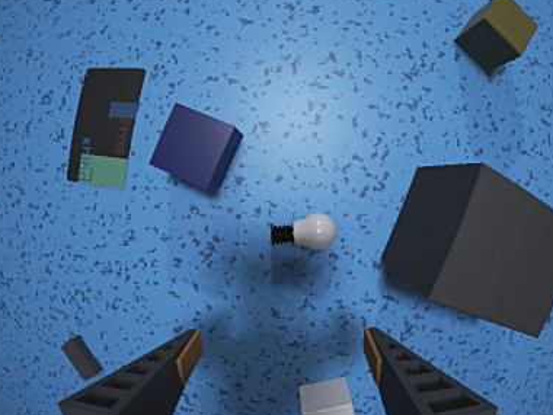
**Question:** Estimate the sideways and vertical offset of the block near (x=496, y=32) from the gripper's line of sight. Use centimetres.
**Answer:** 13.2 cm right; 17.0 cm up

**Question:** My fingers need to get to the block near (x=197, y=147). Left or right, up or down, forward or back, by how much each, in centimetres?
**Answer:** 4.7 cm left; 8.8 cm up; 4.2 cm forward

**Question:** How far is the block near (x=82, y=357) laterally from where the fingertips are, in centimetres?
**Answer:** 17.0 cm left

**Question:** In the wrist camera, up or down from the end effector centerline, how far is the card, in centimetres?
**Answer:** 11.4 cm up

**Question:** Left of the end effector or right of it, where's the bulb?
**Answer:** right

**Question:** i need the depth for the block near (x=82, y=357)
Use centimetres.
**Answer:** approximately 20.8 cm

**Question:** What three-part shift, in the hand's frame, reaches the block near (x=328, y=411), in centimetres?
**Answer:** 2.6 cm right; 8.1 cm down; 4.9 cm forward

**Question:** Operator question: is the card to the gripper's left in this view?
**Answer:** yes

